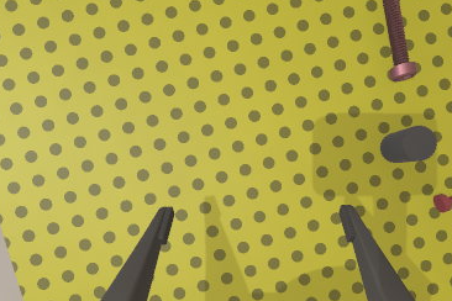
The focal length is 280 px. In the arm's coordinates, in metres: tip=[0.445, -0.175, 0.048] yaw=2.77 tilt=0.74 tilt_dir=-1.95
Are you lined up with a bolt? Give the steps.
Bolt: at (446, 202)
Where the gripper would land if it went straight down: (256, 201)
Error right in the image: about 0.098 m
Error up in the image: about -0.001 m
Image right, in the arm's axes = (cos(yaw), sin(yaw)) = (cos(2.77), sin(2.77)) = (-0.932, 0.363)
Image up, in the arm's axes = (-sin(yaw), cos(yaw)) = (-0.363, -0.932)
Move = error right * image right + error up * image up = 0.098 * (-0.932, 0.363) + (-0.001) * (-0.363, -0.932) = (-0.091, 0.037) m
Target = tip + move = (0.445, -0.175) + (-0.091, 0.037) = (0.354, -0.138) m
Distance to move = sqrt((-0.091)^2 + 0.037^2) = 0.098 m
Lined up (within 0.02 m)? 0.098 >= 0.02, so no
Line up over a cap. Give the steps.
Cap: at (409, 144)
Where the gripper would land if it went straight down: (256, 201)
Error right in the image: about 0.071 m
Error up in the image: about 0.028 m
Image right, in the arm's axes = (cos(yaw), sin(yaw)) = (cos(2.77), sin(2.77)) = (-0.932, 0.363)
Image up, in the arm's axes = (-sin(yaw), cos(yaw)) = (-0.363, -0.932)
Move = error right * image right + error up * image up = 0.071 * (-0.932, 0.363) + 0.028 * (-0.363, -0.932) = (-0.076, 0.000) m
Target = tip + move = (0.445, -0.175) + (-0.076, 0.000) = (0.369, -0.175) m
Distance to move = sqrt((-0.076)^2 + 0.000^2) = 0.076 m
Lined up already (within 0.02 m)? 0.076 >= 0.02, so no
